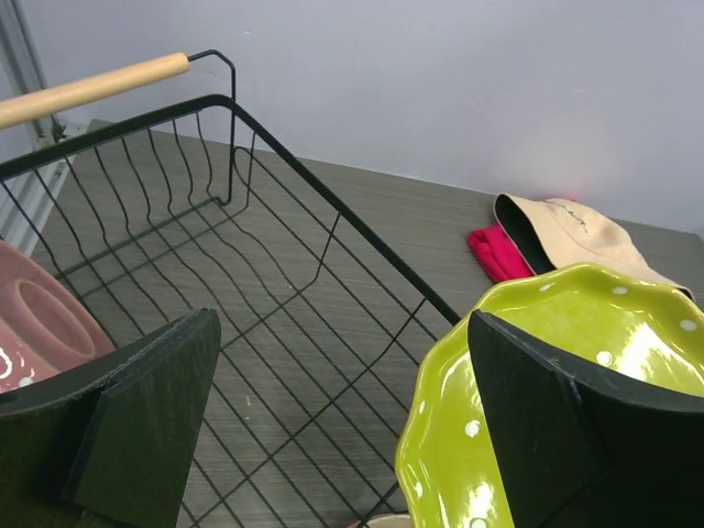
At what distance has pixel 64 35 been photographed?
48.5 cm

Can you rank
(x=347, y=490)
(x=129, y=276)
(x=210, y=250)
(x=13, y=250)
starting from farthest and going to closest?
(x=210, y=250)
(x=129, y=276)
(x=347, y=490)
(x=13, y=250)

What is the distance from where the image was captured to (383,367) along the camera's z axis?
1.659 feet

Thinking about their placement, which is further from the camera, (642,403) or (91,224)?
(91,224)

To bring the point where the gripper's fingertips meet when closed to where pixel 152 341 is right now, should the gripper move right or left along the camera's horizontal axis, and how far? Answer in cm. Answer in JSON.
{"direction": "left", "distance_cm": 4.7}

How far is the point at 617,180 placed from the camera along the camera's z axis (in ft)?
2.357

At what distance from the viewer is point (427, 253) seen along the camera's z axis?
619 millimetres

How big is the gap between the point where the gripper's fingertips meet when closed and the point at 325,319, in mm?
371

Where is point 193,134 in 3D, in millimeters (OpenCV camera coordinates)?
(-227, -186, 608)

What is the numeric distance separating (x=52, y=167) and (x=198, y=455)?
0.390 metres

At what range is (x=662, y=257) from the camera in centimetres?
78.0

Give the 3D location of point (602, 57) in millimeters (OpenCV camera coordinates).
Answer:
(311, -260, 533)

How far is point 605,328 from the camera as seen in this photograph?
0.751ft

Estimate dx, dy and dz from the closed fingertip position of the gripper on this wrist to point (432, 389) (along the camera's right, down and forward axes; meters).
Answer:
(0.044, 0.044, 0.069)

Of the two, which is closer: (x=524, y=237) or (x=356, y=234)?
(x=356, y=234)

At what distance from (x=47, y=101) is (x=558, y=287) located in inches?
15.54

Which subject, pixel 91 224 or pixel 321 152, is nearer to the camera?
pixel 91 224

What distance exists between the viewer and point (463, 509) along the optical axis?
20.9 centimetres

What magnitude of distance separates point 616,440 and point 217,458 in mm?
404

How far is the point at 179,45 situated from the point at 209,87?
0.193ft

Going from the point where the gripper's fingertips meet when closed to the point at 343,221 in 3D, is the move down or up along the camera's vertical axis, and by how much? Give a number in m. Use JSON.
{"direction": "up", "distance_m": 0.081}

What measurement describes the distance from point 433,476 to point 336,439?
24.7 centimetres

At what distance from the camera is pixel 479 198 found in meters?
0.718

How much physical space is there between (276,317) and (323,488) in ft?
0.614

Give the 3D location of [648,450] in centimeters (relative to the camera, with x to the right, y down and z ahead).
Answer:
(4.2, 2.6, 6.0)

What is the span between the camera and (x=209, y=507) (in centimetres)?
37.8

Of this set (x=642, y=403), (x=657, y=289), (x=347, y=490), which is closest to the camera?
(x=642, y=403)
